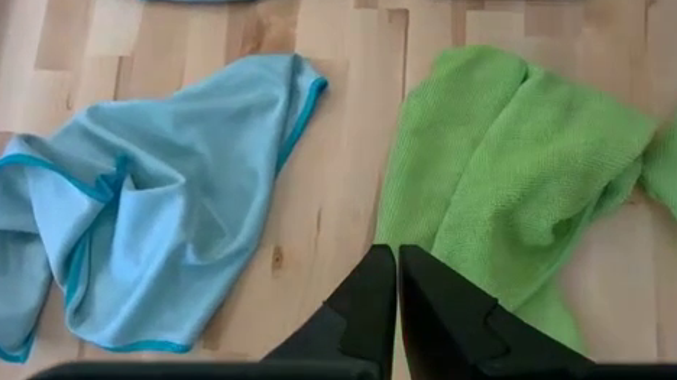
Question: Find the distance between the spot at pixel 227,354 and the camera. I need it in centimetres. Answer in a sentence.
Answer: The range from the camera to the spot at pixel 227,354 is 33.4 cm.

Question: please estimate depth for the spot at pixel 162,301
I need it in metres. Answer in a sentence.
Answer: From where the picture was taken, the spot at pixel 162,301 is about 0.329 m away.

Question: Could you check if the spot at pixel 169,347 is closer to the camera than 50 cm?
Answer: yes

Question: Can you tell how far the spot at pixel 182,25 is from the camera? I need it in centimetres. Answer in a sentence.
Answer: Measured from the camera, the spot at pixel 182,25 is 38.3 cm away.

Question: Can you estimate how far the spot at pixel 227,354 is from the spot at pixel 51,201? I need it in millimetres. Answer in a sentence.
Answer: The vector from the spot at pixel 51,201 to the spot at pixel 227,354 has a length of 161 mm.

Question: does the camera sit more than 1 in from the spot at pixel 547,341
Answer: yes

